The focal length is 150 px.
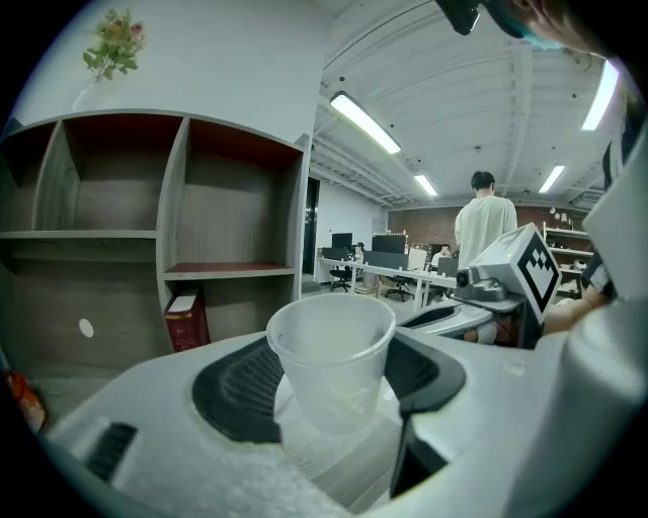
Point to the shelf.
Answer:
(228,268)

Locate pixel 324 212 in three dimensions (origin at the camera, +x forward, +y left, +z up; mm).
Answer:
(3713, 56, 1136)

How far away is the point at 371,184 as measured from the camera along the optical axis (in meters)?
3.871

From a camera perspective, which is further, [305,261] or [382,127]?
[305,261]

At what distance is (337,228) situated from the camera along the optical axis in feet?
13.194

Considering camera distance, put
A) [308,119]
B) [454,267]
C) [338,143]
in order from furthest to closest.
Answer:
[338,143] → [454,267] → [308,119]

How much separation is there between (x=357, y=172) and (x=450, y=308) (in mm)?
3683

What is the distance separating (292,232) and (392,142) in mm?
2117

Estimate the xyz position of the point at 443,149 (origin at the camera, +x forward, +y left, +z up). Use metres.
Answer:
(1.906, -2.015, 1.885)

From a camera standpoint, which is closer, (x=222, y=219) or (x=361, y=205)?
(x=222, y=219)

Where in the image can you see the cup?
(331, 354)

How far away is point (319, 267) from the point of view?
3.741 meters

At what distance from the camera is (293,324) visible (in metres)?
0.092

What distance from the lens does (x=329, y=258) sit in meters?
3.492

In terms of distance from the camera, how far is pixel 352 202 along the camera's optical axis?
427.2 centimetres

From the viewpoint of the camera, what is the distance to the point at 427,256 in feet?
6.809

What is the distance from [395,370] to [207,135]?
1.473ft

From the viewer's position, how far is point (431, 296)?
2998 millimetres

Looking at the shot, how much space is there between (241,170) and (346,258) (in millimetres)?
2867
